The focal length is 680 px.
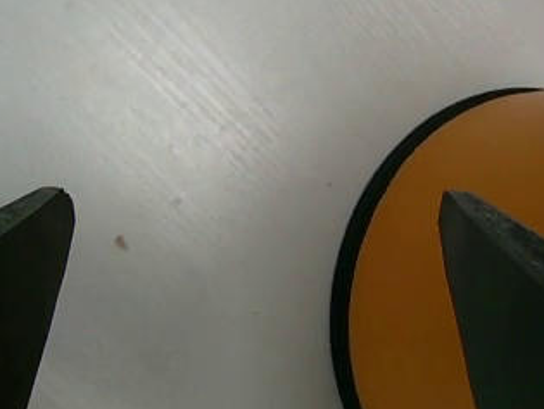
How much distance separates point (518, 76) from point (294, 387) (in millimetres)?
199

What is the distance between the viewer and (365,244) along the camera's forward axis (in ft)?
1.045

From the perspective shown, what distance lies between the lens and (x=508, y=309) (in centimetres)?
11.1

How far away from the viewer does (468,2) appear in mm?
347

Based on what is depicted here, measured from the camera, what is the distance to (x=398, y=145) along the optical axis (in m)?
0.337

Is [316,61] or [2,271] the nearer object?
[2,271]

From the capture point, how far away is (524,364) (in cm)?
10.5

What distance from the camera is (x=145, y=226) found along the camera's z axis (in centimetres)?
30.3

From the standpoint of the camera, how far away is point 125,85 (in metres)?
0.296

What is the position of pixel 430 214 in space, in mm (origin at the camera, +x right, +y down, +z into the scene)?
(64, 4, 276)

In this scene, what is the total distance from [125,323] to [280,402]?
8.3 cm

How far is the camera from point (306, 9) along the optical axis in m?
0.320

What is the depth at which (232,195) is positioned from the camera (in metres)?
0.314

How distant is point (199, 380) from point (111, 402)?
39 mm

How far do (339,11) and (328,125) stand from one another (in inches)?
2.22

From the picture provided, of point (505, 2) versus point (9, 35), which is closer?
point (9, 35)

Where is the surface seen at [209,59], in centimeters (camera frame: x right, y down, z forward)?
(-2.8, -6.7, 30.7)

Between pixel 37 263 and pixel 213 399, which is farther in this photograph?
pixel 213 399

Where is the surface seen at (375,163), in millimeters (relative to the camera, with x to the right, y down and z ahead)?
(51, -21, 336)

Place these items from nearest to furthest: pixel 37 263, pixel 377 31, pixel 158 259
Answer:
pixel 37 263
pixel 158 259
pixel 377 31

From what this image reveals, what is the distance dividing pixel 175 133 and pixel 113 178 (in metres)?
0.034

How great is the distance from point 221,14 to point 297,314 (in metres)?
0.145

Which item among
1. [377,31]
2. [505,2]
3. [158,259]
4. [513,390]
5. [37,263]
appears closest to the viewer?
[513,390]
